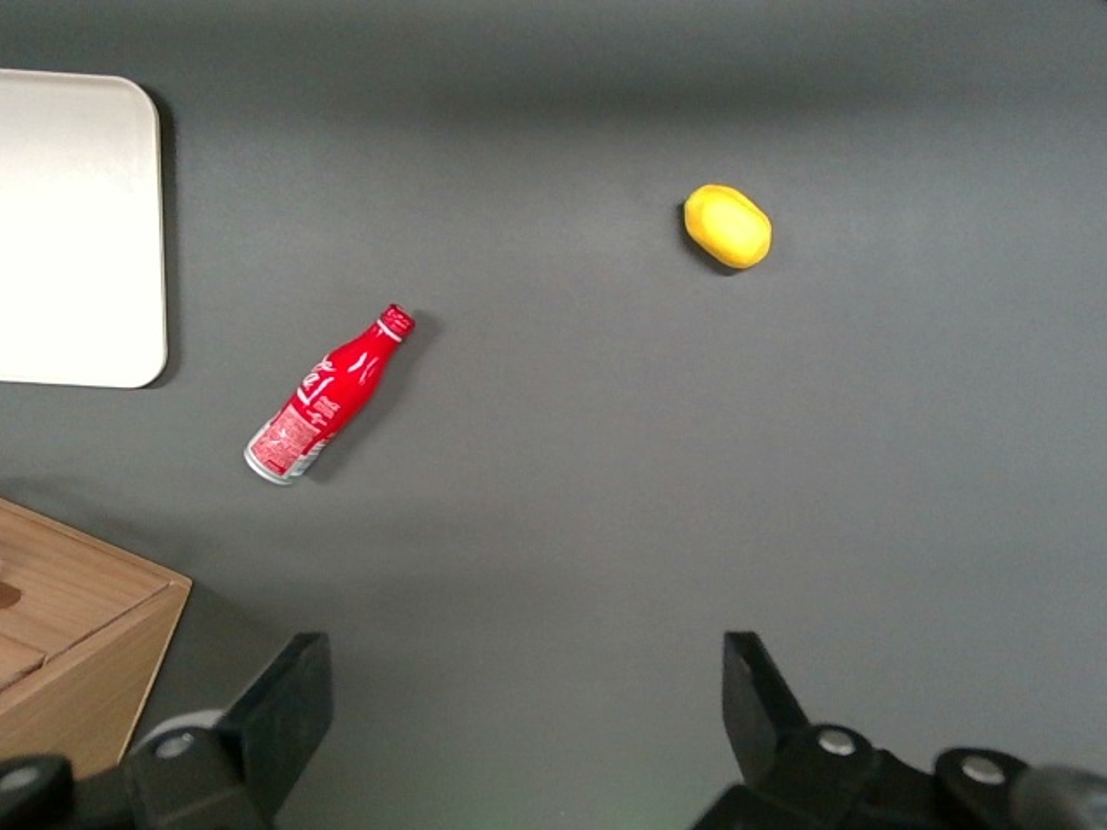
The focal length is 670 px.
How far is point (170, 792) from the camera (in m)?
0.088
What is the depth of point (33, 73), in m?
0.564
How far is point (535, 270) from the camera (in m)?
0.592
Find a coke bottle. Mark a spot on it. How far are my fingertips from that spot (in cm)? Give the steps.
Where the fingertips would meet: pixel (519, 645), depth ~ 15.5 cm
Coke bottle: pixel (329, 395), depth ~ 55.5 cm
Forward = object depth - fingertip depth = 55.5 - 15.5 = 40.0 cm
Right of the fingertips ~ -18.3 cm
Down from the fingertips ~ -7.1 cm
Distance = sqrt(forward**2 + right**2 + down**2) = sqrt(40.0**2 + (-18.3)**2 + (-7.1)**2) = 44.6 cm
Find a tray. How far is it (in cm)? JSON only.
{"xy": [78, 225], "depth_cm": 58.0}
